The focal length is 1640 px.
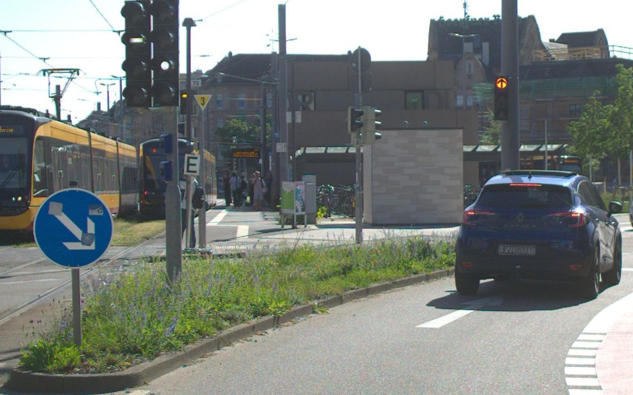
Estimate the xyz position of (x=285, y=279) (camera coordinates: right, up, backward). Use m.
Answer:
(-0.39, -1.03, -20.65)

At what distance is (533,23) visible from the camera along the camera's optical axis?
29.8m

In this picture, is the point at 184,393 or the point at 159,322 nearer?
the point at 184,393

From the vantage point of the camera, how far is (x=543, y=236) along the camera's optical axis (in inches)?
796

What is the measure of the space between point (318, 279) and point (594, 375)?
23.5 feet

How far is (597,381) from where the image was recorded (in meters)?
12.5

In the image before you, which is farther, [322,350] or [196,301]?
[196,301]

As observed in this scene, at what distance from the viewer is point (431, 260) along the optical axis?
24.3 metres

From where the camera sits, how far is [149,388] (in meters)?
11.8

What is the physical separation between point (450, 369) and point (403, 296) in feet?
24.2

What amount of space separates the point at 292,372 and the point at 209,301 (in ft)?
11.8

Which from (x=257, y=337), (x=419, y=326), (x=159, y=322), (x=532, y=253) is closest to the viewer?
(x=159, y=322)

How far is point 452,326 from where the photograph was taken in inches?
654

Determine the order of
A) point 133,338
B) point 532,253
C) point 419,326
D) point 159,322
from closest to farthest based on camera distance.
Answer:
1. point 133,338
2. point 159,322
3. point 419,326
4. point 532,253

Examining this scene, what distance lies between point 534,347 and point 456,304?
15.4 feet

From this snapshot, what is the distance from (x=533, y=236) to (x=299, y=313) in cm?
452

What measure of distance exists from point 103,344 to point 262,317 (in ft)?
11.8

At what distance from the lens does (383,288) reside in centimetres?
2057

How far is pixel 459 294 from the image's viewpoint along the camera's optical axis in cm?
2081

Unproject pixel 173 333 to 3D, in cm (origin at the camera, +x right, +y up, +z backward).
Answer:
(-116, -109, -1329)

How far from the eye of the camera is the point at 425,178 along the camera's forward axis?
48188 mm

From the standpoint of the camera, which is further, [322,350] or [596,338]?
[596,338]

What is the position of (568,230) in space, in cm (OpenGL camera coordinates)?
(311, -41, -2018)
